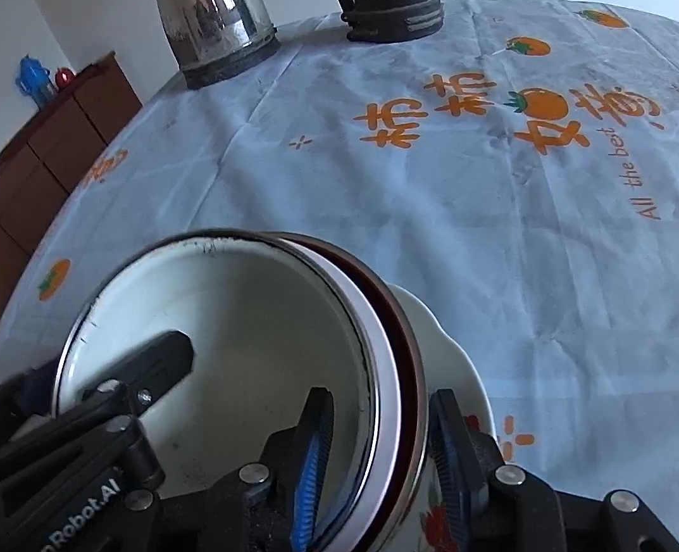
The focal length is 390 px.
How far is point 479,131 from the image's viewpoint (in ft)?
0.89

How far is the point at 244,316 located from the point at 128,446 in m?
0.07

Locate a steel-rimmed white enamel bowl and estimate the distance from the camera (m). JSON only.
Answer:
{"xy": [249, 333], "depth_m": 0.146}

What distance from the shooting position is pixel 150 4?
153.4 cm

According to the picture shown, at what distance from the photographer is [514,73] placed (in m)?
0.32

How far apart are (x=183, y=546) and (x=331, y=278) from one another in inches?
3.16

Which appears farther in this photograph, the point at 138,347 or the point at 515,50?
the point at 515,50

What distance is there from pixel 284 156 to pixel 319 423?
26.3 cm

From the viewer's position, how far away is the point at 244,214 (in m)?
0.28

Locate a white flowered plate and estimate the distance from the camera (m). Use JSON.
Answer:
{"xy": [447, 370], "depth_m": 0.130}

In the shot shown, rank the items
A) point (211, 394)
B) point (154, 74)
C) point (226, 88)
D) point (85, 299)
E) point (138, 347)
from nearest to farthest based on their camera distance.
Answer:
1. point (138, 347)
2. point (211, 394)
3. point (85, 299)
4. point (226, 88)
5. point (154, 74)

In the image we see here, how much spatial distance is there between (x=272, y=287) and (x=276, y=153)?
22.3 centimetres

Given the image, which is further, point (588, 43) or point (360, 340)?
point (588, 43)

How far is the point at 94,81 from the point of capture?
1.73 m

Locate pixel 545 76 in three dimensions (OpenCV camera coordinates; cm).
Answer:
(19.5, -20.1, 30.6)

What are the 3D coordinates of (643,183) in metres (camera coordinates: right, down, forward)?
(0.207, -0.068, 0.202)

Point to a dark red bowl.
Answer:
[415,371]

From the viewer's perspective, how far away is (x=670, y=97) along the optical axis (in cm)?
25.3

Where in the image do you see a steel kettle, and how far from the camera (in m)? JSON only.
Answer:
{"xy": [211, 10], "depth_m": 0.433}

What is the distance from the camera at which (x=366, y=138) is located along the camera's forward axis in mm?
299

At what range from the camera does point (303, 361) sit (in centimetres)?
13.6
